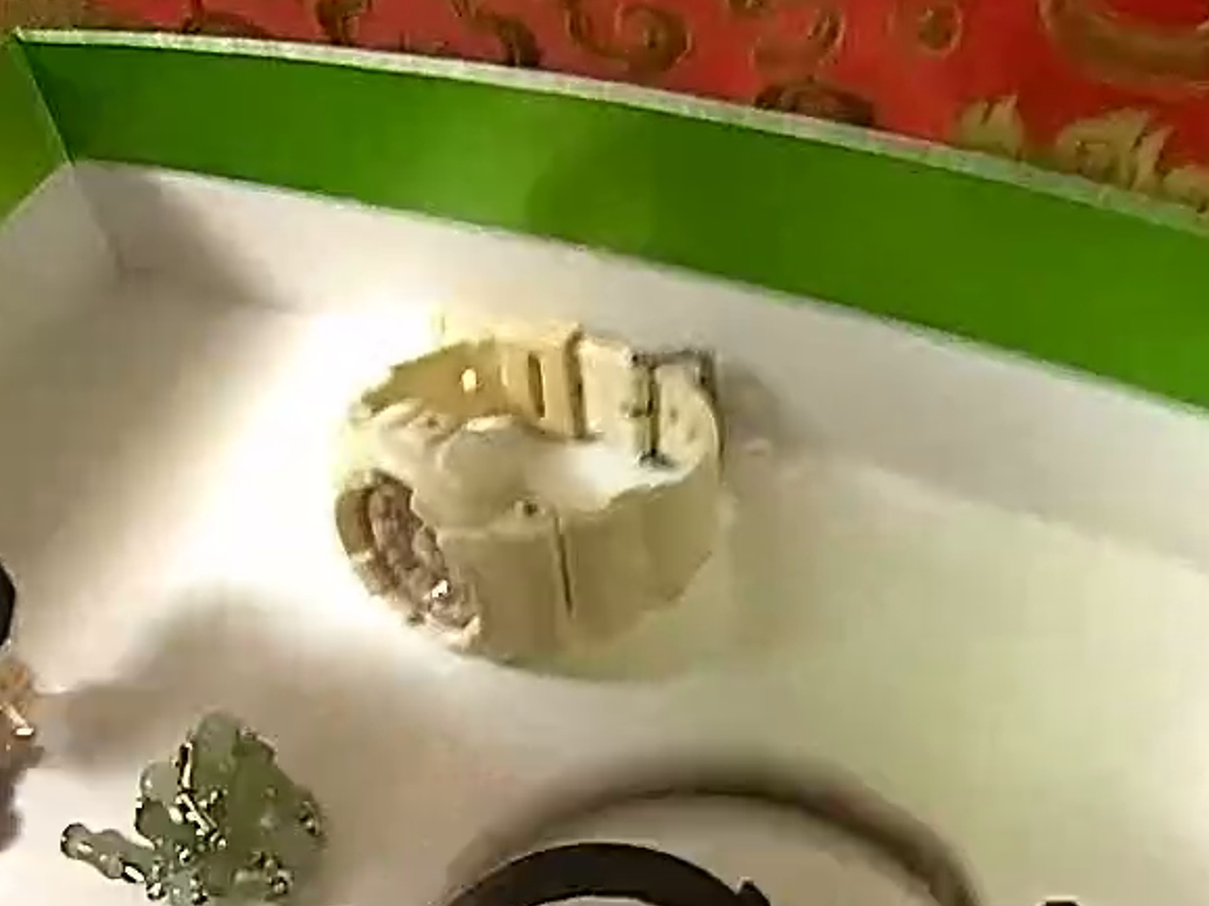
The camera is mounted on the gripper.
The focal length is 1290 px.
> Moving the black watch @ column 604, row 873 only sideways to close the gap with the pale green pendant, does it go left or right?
left
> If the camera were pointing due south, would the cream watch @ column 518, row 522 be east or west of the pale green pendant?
west
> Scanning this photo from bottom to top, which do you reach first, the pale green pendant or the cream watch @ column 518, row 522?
the pale green pendant
